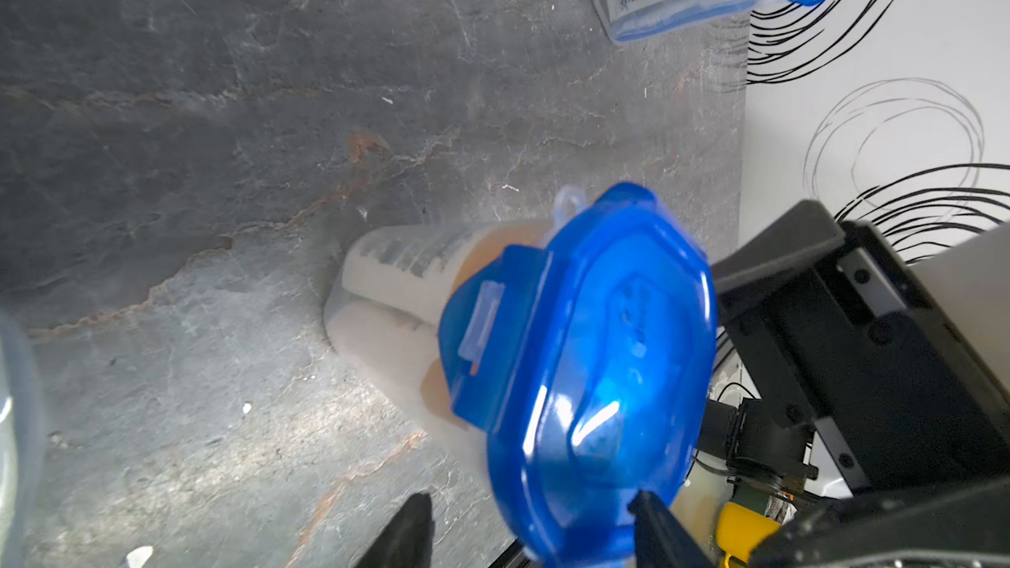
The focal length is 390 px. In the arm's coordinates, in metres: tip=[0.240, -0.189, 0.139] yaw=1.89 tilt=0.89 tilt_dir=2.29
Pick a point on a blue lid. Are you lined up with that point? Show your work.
Blue lid: pixel (576, 334)
Going straight down, the gripper lands at: (531, 505)
Offset right in the image ≈ 0.007 m
Offset up in the image ≈ 0.040 m
Image right, in the arm's axes = (cos(yaw), sin(yaw)) = (cos(1.89), sin(1.89)) = (-0.314, 0.949)
Image up, in the arm's axes = (-sin(yaw), cos(yaw)) = (-0.949, -0.314)
Move = offset right × image right + offset up × image up = 0.007 × (-0.314, 0.949) + 0.040 × (-0.949, -0.314) = (-0.040, -0.006) m
Goal = tip + move = (0.240, -0.189) + (-0.040, -0.006) = (0.200, -0.195) m
Length of the move = √((-0.040)² + (-0.006)²) = 0.040 m
Lined up (within 0.02 m)? 0.040 ≥ 0.02, so no
